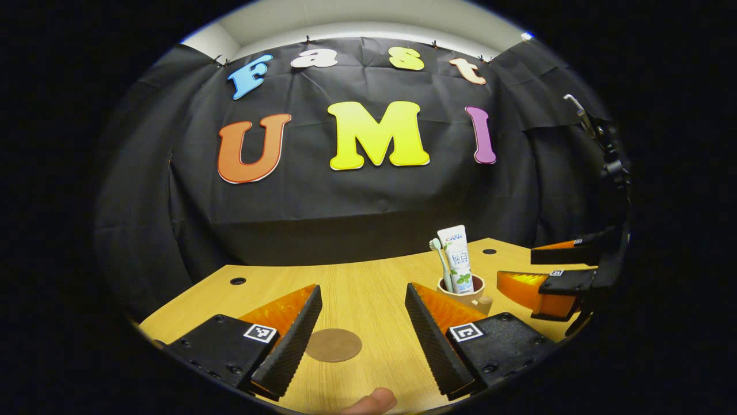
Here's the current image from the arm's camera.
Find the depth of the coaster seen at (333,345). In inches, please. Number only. 8.4
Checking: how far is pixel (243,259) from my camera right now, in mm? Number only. 536
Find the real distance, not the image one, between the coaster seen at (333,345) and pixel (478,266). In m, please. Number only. 0.447
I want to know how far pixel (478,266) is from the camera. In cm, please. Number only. 44.3
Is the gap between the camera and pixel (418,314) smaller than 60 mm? No.
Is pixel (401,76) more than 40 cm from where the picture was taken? Yes.
